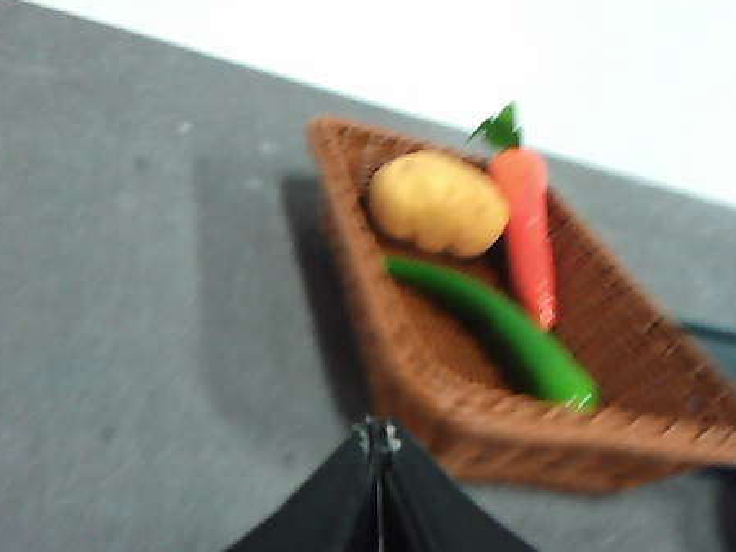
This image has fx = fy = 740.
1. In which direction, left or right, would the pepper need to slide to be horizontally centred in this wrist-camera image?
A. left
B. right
A.
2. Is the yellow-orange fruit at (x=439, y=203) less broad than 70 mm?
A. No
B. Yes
A.
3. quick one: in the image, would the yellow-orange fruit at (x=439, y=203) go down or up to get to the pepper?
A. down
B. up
A.
